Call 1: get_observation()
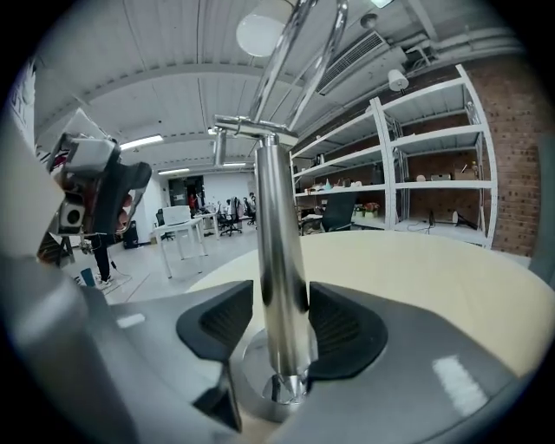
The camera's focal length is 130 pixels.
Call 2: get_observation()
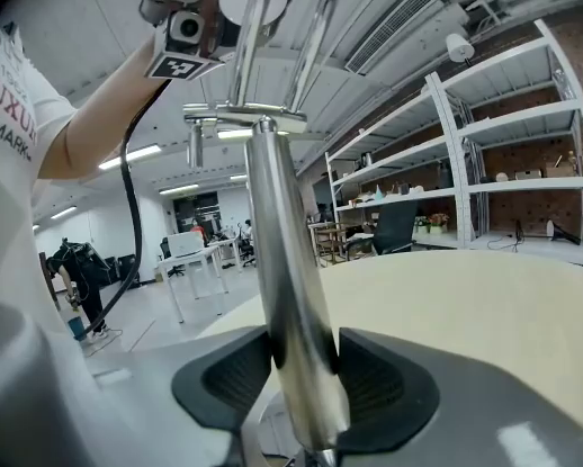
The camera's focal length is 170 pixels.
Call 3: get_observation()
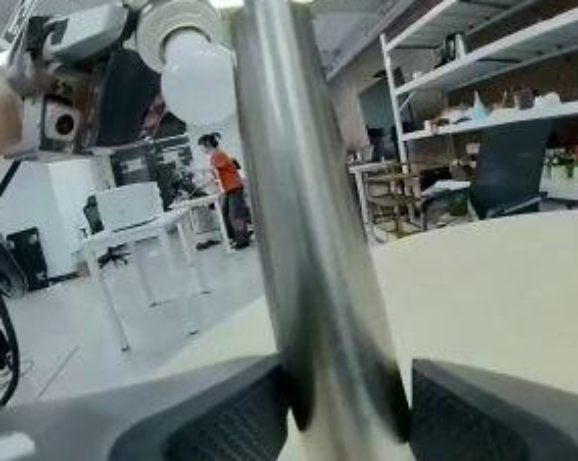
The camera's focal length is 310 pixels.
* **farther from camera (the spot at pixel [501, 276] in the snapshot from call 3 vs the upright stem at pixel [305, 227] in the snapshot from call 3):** The spot at pixel [501, 276] in the snapshot from call 3.
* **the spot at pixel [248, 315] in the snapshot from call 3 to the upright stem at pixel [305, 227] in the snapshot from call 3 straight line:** 1.2 ft.
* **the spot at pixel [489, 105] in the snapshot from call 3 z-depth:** 6.7 ft.
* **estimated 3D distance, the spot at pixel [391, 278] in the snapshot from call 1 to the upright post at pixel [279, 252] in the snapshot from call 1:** 1.1 ft.
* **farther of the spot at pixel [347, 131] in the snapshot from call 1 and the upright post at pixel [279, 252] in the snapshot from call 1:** The spot at pixel [347, 131] in the snapshot from call 1.
